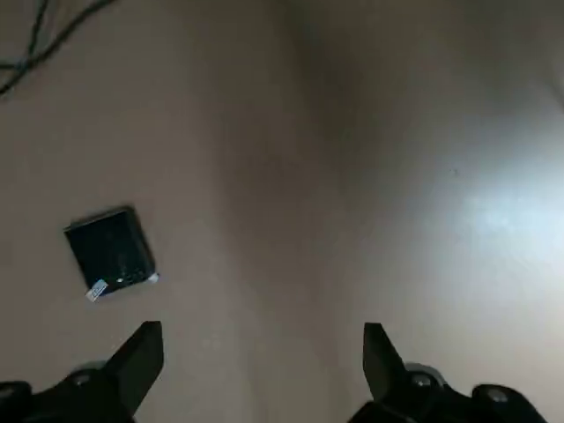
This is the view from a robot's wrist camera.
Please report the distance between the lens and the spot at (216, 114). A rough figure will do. 377 mm
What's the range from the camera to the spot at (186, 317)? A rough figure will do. 392 mm
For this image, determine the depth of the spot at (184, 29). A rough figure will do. 368 mm
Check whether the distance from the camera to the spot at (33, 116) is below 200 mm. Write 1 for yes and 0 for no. 0
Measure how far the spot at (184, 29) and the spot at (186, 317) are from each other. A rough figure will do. 320 mm
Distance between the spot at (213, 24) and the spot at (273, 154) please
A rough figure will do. 155 mm
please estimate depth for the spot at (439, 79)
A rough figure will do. 390 mm
